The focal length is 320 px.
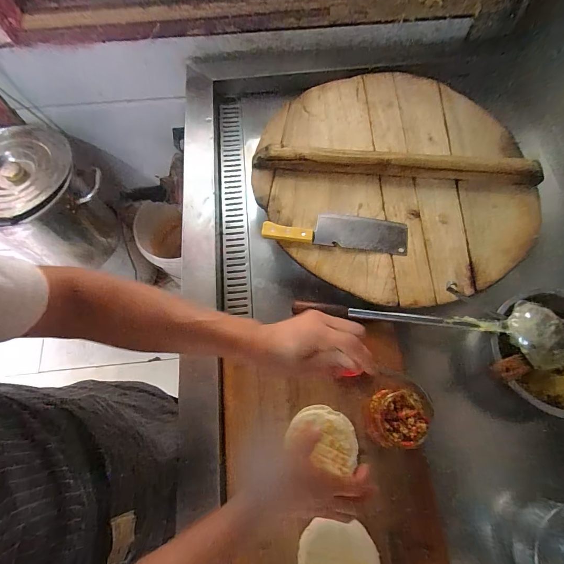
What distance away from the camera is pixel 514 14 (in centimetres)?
76.7

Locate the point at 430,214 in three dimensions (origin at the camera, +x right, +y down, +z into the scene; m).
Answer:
(0.286, -0.127, 0.624)

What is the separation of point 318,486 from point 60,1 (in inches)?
42.73

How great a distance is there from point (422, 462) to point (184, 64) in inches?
39.72

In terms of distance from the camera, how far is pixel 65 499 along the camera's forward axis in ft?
0.954

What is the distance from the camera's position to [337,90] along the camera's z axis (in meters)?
0.768

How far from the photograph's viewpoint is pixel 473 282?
1.865 feet

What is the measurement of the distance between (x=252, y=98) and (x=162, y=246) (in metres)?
0.754

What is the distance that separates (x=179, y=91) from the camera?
36.00 inches

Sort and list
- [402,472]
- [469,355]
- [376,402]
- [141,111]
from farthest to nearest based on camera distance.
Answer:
1. [141,111]
2. [469,355]
3. [402,472]
4. [376,402]

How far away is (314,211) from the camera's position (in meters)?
0.635

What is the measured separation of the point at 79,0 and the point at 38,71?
0.711ft

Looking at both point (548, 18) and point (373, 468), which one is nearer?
point (373, 468)

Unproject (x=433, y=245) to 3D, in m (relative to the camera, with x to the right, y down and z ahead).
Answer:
(0.282, -0.066, 0.601)

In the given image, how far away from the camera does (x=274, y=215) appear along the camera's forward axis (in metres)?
0.648

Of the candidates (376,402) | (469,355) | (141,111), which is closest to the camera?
(376,402)

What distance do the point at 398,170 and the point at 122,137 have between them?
853 millimetres

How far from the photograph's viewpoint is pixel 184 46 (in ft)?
2.721

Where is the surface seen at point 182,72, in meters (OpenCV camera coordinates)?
(-0.249, -0.525, 0.863)

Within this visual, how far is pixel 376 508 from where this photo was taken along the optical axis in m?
0.480

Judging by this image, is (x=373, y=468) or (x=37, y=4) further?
(x=37, y=4)

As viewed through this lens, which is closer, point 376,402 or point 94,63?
point 376,402

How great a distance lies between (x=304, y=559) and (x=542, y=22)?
1174 mm
